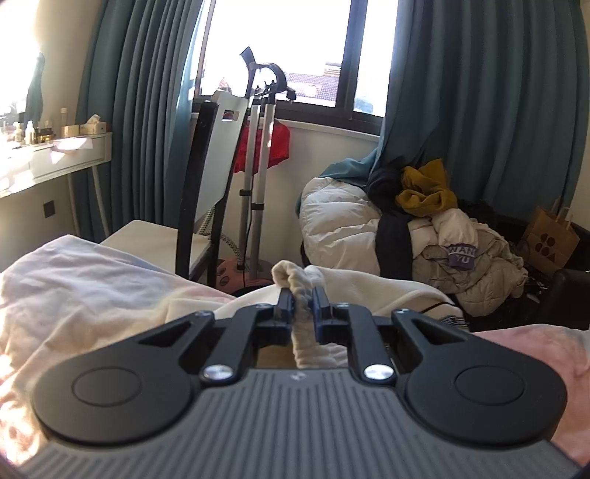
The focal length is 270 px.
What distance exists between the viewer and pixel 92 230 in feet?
4.84

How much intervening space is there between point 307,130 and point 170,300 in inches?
44.62

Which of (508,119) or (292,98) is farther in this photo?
(508,119)

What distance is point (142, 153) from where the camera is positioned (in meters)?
1.28

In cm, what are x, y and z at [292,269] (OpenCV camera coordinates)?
(-0.4, 1.9, 13.1)

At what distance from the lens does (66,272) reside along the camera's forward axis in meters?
0.28

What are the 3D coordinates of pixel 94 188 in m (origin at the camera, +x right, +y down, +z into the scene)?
(-1.290, -0.256, 1.354)

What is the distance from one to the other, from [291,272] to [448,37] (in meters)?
1.42

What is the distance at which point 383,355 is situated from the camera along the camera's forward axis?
63 mm

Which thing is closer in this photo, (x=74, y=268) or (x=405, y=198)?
(x=74, y=268)

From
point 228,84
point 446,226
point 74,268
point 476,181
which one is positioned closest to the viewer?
point 74,268

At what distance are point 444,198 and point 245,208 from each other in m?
0.83

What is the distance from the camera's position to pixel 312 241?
810 millimetres

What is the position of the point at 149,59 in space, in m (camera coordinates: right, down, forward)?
(-0.818, -0.922, 1.109)

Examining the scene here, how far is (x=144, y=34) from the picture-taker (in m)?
1.05

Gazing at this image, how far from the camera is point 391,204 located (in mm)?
915

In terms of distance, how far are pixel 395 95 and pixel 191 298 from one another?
108.1cm

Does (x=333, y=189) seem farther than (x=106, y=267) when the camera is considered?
Yes

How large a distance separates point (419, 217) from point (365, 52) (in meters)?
0.95

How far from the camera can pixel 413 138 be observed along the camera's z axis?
1.08 metres

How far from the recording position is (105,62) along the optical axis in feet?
3.56

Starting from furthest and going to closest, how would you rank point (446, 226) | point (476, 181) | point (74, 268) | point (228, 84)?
point (228, 84) → point (476, 181) → point (446, 226) → point (74, 268)

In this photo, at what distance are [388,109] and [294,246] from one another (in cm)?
81.5
